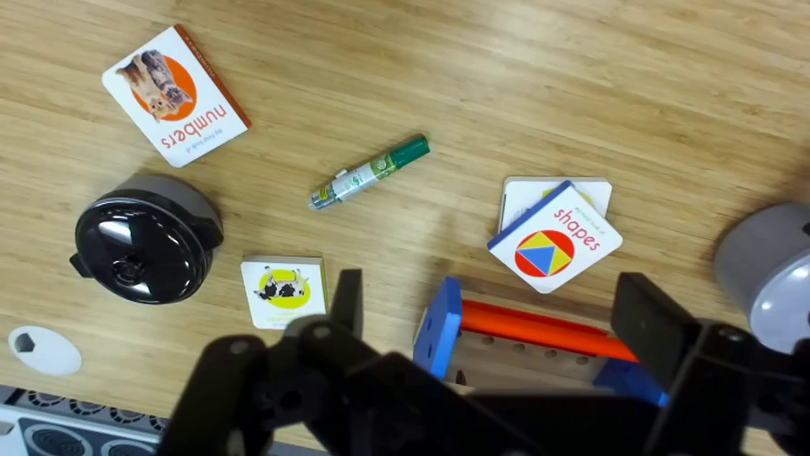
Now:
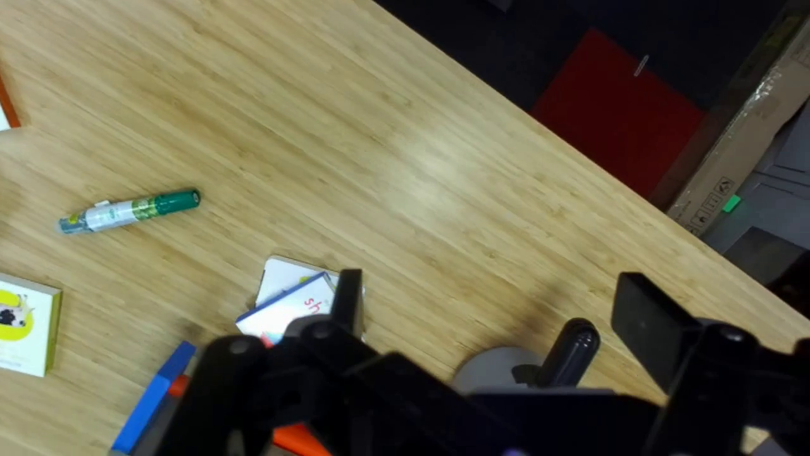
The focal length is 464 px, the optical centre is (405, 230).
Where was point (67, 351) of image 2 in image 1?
hidden
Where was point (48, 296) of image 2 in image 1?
[316, 266]
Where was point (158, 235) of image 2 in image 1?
[395, 189]
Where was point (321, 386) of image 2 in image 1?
on the gripper
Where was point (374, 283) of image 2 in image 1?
[617, 177]
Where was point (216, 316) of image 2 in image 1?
[461, 248]
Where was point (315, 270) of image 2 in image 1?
[557, 180]
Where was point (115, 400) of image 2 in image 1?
[386, 336]
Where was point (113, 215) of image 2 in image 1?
[357, 181]
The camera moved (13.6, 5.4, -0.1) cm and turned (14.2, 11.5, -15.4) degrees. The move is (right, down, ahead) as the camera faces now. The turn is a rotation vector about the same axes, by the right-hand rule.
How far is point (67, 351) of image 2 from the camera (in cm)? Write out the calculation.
Same point in image 1: hidden, so can't triangulate
Depth by eye ~ 49.6 cm
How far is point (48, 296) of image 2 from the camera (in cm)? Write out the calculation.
Same point in image 1: (316, 266)
Lens distortion: small
Corrected for the turn = (316, 266) rotated by (-14.2, -11.5, 15.4) degrees = (184, 350)
Shift in x = 184 - 48 = 136 px
Pixels from centre = 184 - 405 = -221 px
Depth = (focal length * move right - pixels from centre * move ahead) / shift = (464 * 13.6 - (-221) * (-0.1)) / 136 = (6310.4 - 22.1) / 136 = 6288.3 / 136 = 46.2 cm
